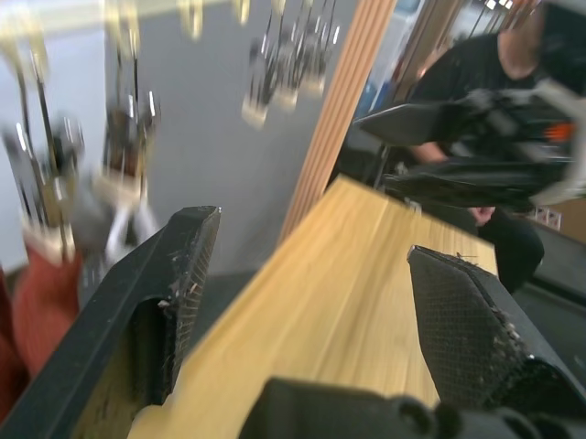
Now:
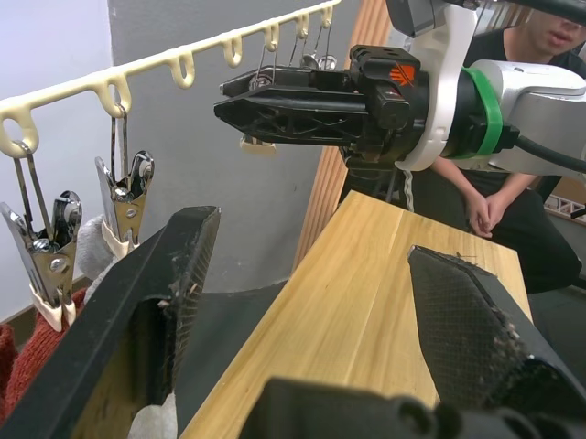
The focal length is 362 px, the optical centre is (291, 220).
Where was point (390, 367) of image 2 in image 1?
[365, 347]
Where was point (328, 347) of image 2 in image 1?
[306, 325]
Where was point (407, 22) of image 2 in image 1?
moved
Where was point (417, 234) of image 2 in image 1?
[401, 224]
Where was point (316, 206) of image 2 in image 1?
[303, 190]
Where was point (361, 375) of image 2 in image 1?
[336, 353]
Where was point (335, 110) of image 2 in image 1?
moved
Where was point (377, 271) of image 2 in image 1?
[359, 256]
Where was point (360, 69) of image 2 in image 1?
moved
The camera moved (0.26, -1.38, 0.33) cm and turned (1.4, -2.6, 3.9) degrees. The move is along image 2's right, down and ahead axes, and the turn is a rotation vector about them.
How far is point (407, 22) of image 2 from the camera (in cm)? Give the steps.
Same point in image 1: it moved, so can't triangulate
Estimated depth ≈ 17.0 cm
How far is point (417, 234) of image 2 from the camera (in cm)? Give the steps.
Same point in image 1: (401, 224)
Lens distortion: small
Without the rotation = (401, 224) rotated by (-1.4, 2.6, -3.9) degrees = (420, 225)
Parallax in y = 225 - 234 = -9 px, too small to triangulate
Estimated depth ≈ 55.1 cm
